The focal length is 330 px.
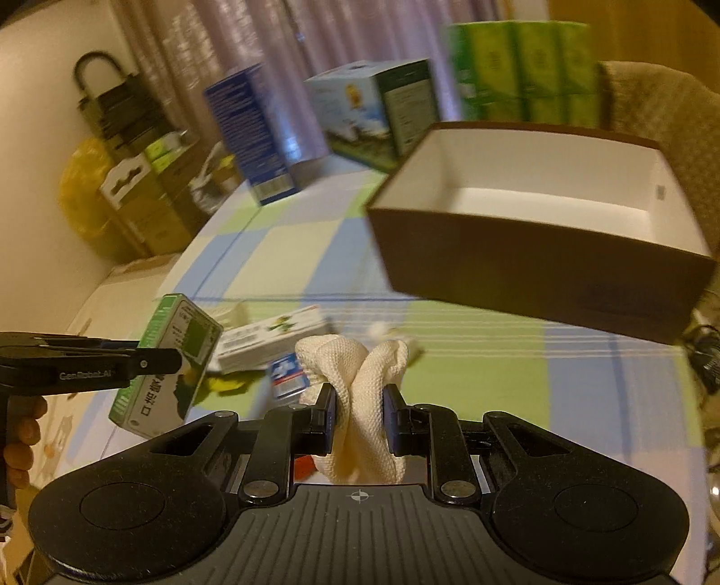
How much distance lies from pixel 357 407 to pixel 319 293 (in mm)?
316

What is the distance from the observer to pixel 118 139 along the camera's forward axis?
4.335ft

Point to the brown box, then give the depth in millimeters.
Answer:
[531, 270], 270 millimeters

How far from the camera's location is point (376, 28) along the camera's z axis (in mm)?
1070

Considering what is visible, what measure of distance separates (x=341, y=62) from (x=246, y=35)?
496 mm

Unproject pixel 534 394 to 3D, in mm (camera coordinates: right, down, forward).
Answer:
(155, 74, 263)

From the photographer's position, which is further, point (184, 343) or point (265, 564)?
point (184, 343)

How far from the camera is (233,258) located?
561 mm

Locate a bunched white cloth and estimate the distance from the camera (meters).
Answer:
(360,383), 0.137 meters

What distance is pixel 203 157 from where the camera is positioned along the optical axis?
129.6 cm

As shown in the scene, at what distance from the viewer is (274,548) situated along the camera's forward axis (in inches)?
1.64

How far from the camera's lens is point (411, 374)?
31.8 cm

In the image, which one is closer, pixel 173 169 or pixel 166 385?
pixel 166 385

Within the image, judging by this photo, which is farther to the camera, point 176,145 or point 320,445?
point 176,145

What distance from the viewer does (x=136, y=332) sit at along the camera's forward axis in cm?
51.1

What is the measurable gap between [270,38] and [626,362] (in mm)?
1722

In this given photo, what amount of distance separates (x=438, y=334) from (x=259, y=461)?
0.961ft

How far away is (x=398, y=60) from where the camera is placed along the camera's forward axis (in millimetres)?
483

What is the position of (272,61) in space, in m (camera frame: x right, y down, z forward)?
(-0.410, -1.186, 1.242)
